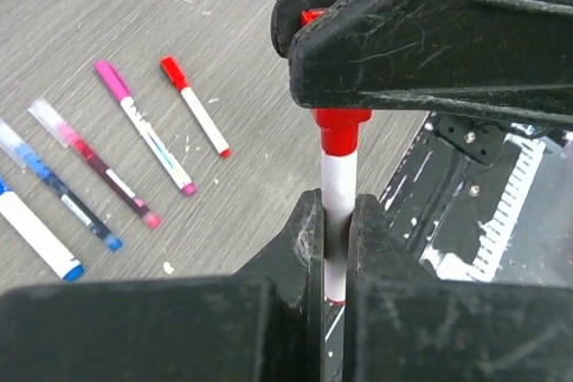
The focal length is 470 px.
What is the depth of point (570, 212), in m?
0.48
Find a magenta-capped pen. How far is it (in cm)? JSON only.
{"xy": [105, 70], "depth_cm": 39.4}
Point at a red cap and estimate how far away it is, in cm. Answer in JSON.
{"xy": [168, 62], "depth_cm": 40.8}
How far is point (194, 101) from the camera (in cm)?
40.9
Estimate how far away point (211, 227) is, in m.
0.38
